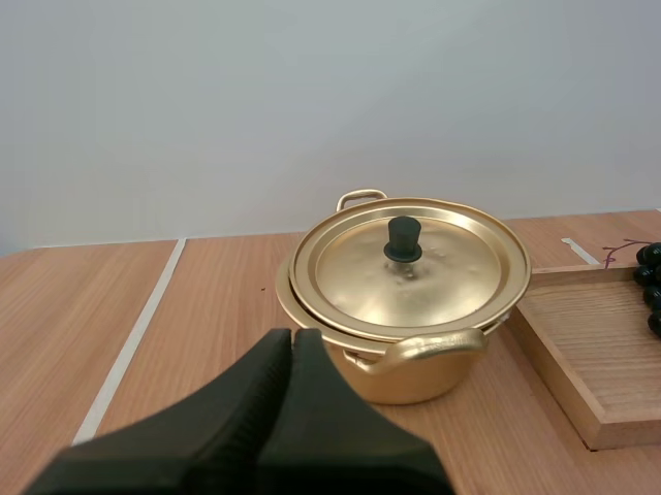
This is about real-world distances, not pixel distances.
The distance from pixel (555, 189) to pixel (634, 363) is 0.264 m.
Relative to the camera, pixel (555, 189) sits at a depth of 0.490 m.
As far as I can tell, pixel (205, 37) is 0.381 m from the camera.
